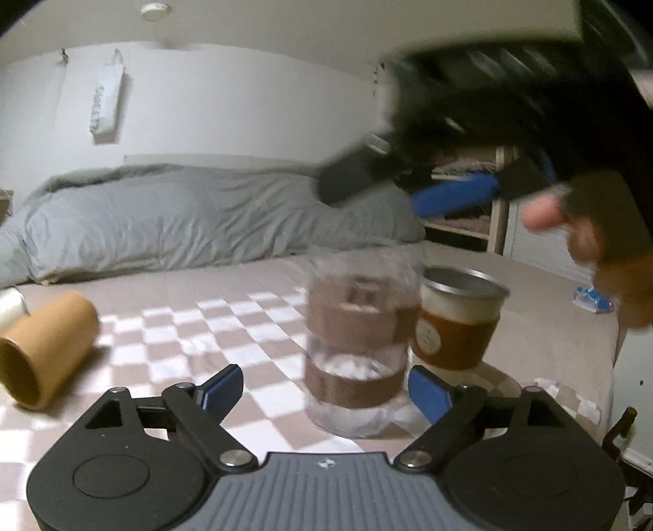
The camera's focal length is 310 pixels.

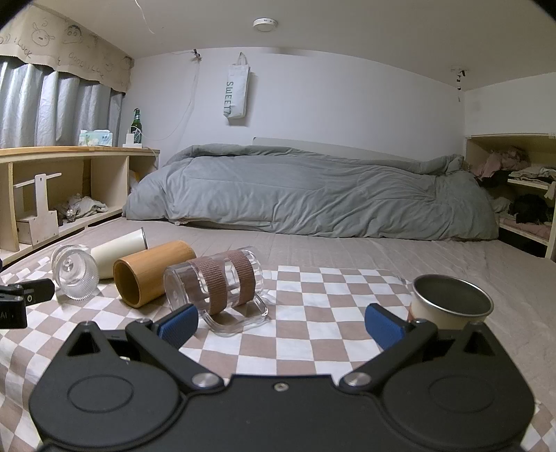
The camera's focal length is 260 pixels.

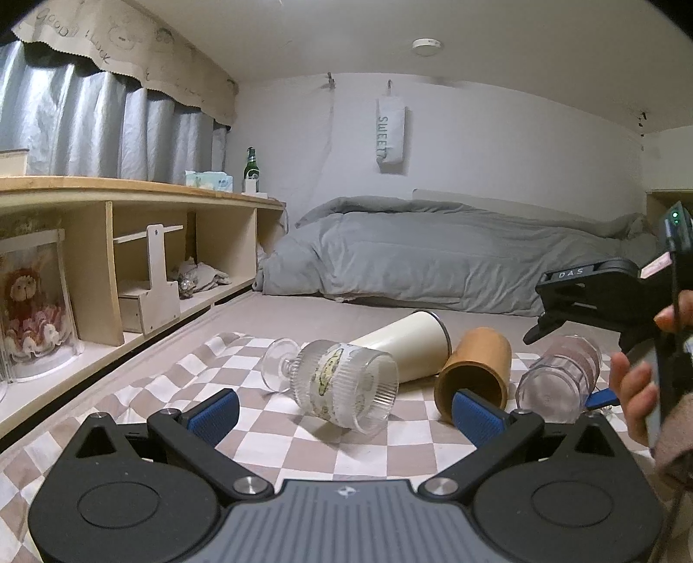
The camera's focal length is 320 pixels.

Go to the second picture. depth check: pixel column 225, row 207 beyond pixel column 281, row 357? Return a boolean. true
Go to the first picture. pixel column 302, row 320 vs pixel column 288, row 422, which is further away pixel column 302, row 320
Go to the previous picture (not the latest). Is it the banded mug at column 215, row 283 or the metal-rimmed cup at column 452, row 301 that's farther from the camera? banded mug
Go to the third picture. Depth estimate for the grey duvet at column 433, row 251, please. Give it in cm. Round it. 102
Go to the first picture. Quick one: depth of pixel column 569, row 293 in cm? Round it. 78
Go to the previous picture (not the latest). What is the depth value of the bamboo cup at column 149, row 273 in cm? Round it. 31
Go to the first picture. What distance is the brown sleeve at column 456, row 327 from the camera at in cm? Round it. 21
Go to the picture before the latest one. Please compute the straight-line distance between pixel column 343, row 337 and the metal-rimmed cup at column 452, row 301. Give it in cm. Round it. 14
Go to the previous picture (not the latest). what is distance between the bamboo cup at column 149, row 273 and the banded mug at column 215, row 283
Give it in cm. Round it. 10
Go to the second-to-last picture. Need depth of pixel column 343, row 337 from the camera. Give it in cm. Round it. 30
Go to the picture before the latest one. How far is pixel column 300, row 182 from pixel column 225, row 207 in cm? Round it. 34
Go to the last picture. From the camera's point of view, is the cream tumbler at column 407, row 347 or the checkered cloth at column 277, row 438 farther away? cream tumbler
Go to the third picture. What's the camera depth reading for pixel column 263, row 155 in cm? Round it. 133
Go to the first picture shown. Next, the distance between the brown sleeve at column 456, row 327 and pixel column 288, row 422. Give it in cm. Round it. 14
